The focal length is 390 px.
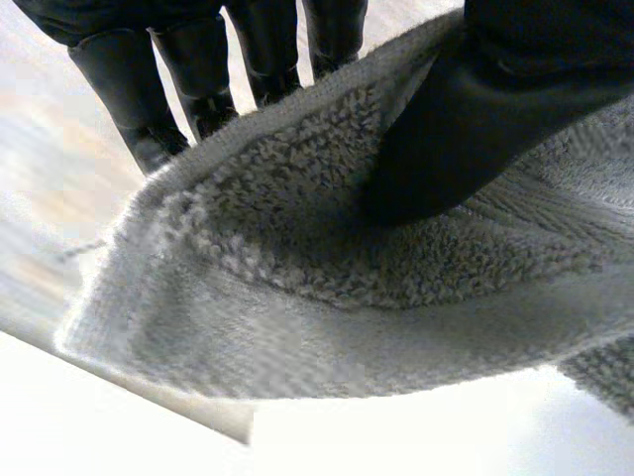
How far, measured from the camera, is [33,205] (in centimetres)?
49.5

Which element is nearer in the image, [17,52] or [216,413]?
[17,52]

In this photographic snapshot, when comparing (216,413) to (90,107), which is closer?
(90,107)

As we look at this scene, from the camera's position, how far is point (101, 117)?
1.648 feet

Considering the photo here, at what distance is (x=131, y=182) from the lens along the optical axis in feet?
1.714

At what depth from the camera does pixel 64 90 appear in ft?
1.598

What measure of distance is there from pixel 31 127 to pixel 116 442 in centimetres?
40.3

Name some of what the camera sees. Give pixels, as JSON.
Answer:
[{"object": "terry cloth", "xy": [296, 278]}]

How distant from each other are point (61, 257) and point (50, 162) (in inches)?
4.89

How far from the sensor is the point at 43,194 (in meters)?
0.496

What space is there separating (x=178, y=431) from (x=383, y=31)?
66.4 cm

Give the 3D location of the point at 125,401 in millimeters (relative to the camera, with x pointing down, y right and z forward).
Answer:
(219, -264, 529)

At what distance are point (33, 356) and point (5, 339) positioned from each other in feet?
0.134

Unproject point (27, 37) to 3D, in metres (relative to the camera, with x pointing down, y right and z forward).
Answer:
(-0.248, -0.353, 0.469)

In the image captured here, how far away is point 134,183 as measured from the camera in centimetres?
52.3

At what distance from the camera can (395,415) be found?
0.387m

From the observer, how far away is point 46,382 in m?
0.486
